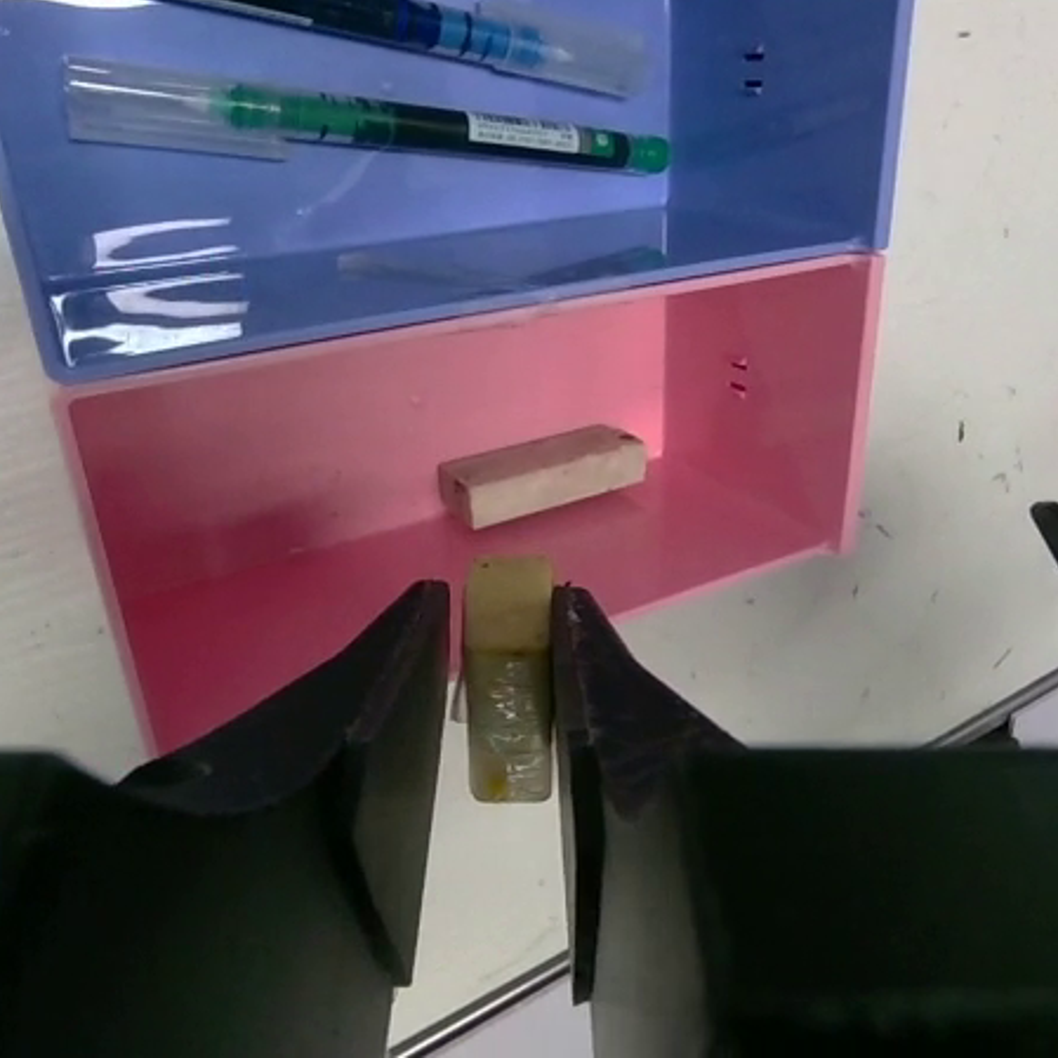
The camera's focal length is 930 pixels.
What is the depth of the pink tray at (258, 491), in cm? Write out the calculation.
True span ≈ 18.1 cm
Edges: (101, 572), (863, 431)
Span in the image = √((863 - 101)² + (572 - 431)²) = 775 px
Distance = focal length × true span / span in the image = 930 × 18.1 / 775 = 21.7 cm
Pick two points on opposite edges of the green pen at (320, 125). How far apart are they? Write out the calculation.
True span ≈ 14.1 cm
Edges: (70, 98), (667, 164)
Span in the image = √((667 - 70)² + (164 - 98)²) = 601 px
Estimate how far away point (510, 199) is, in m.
0.23
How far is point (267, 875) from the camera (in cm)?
6.0
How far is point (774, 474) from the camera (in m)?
0.24
